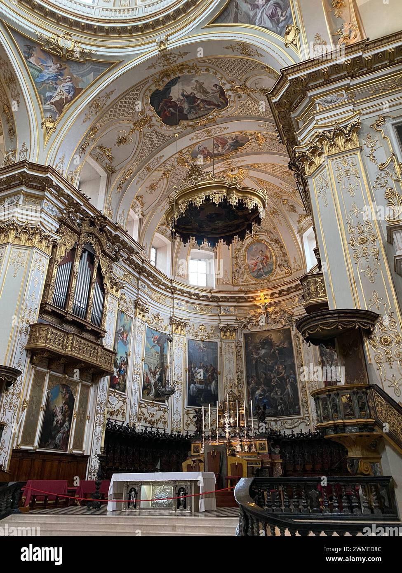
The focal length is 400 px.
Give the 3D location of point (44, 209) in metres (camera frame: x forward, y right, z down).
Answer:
(12.05, -4.74, -2.32)

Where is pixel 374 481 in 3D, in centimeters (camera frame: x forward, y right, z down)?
(502, 219, 245)

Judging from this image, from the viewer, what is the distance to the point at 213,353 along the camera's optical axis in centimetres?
1878

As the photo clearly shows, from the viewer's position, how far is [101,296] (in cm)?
1390

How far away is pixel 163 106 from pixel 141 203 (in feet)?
14.5

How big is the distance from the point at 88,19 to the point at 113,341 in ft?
35.1

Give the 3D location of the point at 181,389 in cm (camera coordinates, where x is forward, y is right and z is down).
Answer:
(1725, -84, 445)

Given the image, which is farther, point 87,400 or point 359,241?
point 87,400

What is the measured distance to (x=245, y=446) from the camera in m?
11.7

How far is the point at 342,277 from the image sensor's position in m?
7.15

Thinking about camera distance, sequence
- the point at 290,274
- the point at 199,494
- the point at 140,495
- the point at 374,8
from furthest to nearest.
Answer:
the point at 290,274
the point at 374,8
the point at 140,495
the point at 199,494

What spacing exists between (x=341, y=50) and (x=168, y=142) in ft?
28.4

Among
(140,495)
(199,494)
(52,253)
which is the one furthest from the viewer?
(52,253)

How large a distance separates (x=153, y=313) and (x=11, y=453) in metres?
9.09

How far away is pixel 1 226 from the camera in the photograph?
1146cm

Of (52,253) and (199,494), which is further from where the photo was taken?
(52,253)

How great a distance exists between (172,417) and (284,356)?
5.59 m

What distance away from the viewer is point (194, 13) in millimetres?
12234

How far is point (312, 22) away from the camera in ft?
32.0

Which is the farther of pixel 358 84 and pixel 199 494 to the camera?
pixel 358 84

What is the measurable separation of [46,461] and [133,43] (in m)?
12.9

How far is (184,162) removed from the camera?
1722 cm

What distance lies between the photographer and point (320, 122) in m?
8.56
